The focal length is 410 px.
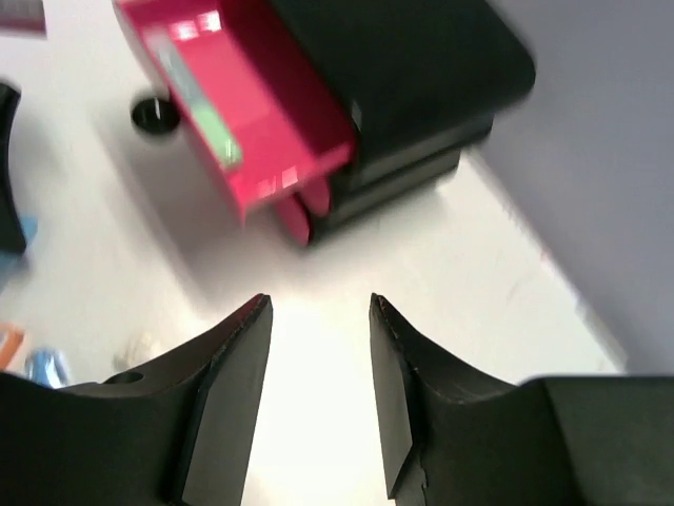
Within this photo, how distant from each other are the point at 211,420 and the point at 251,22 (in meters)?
0.306

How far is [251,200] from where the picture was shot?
25.4 centimetres

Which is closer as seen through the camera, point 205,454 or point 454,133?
point 205,454

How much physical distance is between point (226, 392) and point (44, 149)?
398 millimetres

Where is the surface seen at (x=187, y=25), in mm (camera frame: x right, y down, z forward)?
(-112, -174, 305)

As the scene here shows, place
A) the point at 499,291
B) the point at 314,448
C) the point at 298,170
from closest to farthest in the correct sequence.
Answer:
1. the point at 298,170
2. the point at 314,448
3. the point at 499,291

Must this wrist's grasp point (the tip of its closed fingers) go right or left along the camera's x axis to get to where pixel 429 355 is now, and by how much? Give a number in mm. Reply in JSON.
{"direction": "right", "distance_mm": 27}

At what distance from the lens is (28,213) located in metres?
0.351

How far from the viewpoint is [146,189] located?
390mm

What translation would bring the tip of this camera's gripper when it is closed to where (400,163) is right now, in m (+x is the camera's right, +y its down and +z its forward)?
(0.055, -0.090, 0.168)

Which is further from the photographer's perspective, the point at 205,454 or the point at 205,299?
the point at 205,299

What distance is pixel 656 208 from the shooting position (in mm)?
399

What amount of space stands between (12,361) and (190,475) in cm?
32.8

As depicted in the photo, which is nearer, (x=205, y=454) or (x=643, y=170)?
(x=205, y=454)

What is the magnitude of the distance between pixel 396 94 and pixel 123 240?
26.5cm

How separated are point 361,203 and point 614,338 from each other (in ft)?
1.216

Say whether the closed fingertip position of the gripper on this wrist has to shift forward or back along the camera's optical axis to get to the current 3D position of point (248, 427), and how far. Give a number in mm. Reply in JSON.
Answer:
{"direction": "back", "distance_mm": 37}

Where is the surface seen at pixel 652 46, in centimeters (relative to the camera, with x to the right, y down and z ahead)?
(27.0, -18.2, 35.0)

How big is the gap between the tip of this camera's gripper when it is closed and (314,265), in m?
0.263

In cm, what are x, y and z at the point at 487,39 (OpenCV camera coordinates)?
(11.7, -17.1, 31.8)

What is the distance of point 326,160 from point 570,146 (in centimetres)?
32.0

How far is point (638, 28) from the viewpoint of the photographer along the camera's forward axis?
0.352m

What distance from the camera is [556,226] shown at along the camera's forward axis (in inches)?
19.61

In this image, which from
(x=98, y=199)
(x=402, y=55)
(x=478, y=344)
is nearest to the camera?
(x=402, y=55)

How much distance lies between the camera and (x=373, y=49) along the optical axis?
0.911ft

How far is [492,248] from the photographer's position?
19.18 inches

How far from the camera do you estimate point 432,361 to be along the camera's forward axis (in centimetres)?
8.8
